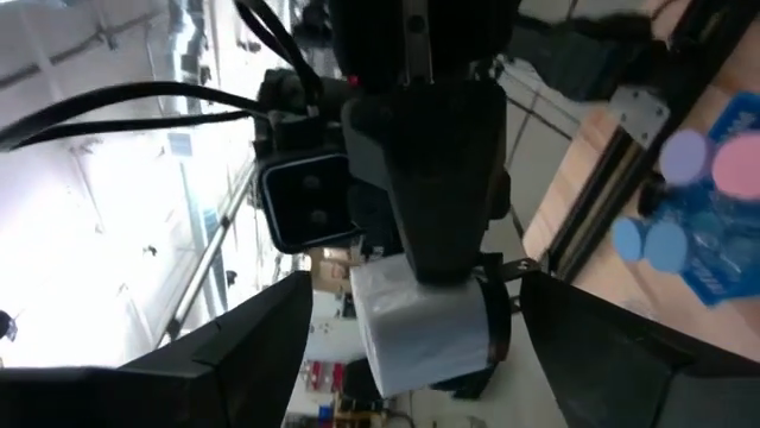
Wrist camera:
* **fingertip-to-white charger block distance:** 2.1 centimeters
